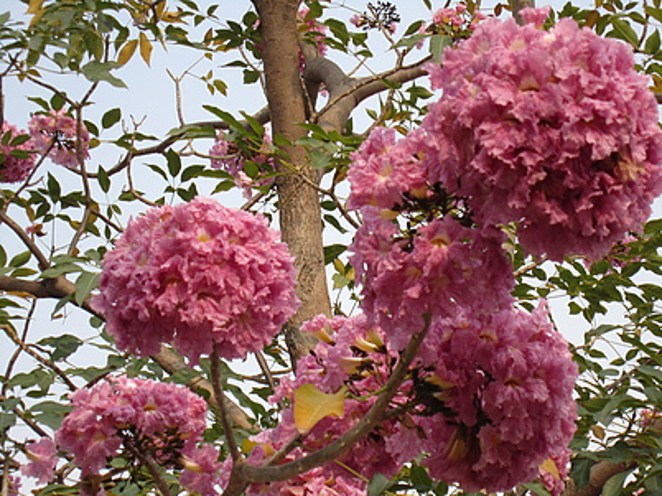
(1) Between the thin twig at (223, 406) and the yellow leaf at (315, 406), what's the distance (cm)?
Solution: Approximately 19.4 cm
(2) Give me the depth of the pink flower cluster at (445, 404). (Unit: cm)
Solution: Approximately 111.2 cm
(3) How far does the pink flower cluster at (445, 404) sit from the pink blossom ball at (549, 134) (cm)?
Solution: Approximately 29.2 cm
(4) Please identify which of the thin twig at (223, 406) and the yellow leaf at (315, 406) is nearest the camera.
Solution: The yellow leaf
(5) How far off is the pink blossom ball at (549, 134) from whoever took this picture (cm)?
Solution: Approximately 97.6 cm
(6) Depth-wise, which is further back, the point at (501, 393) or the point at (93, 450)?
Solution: The point at (93, 450)
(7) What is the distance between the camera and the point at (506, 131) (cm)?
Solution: Approximately 98.0 cm
